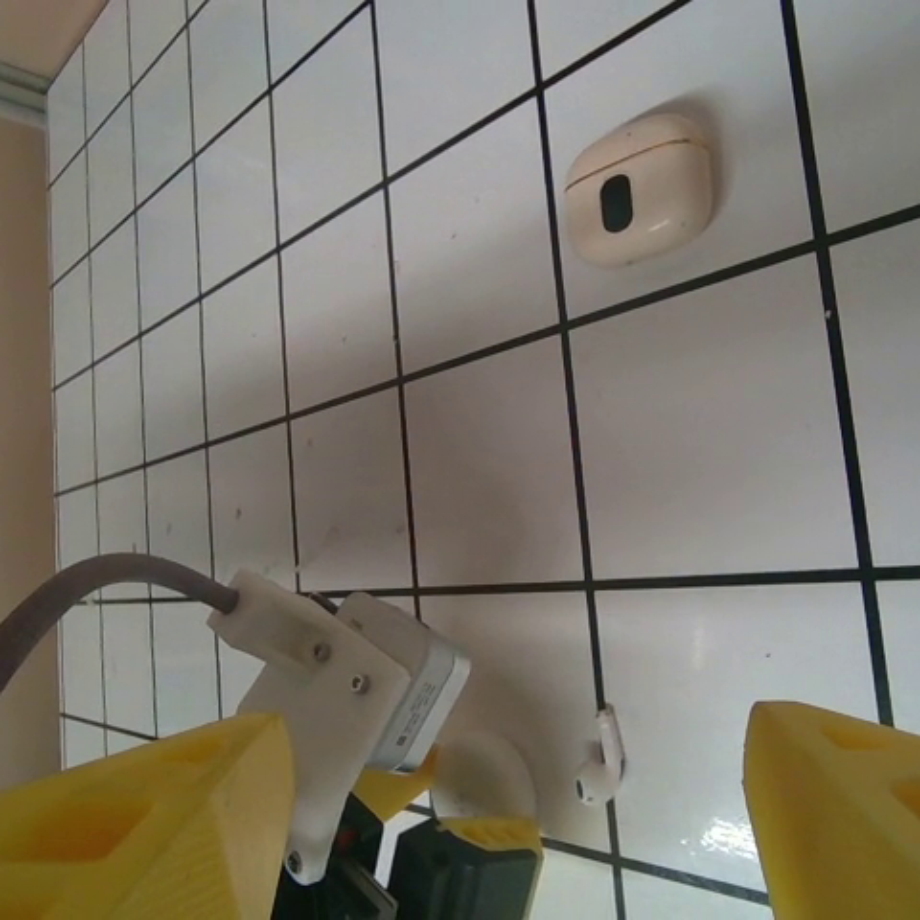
For the charging case, the width is 2.0 inches.
Taking depth into account, the charging case seen at column 641, row 183 and the earbud seen at column 598, row 781 are 8.1 inches apart.
